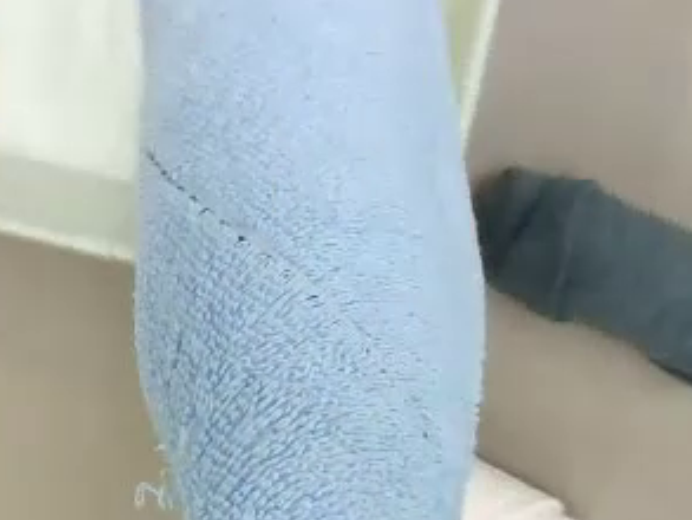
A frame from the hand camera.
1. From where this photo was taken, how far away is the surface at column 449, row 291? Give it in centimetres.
12.1 centimetres
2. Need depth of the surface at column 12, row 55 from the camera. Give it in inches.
18.5 inches
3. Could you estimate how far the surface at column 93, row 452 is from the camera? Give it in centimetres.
53.4 centimetres
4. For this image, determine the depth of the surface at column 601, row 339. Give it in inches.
20.9 inches
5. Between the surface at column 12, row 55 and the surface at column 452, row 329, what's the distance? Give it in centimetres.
43.1 centimetres
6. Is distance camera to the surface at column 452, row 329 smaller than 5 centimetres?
nope
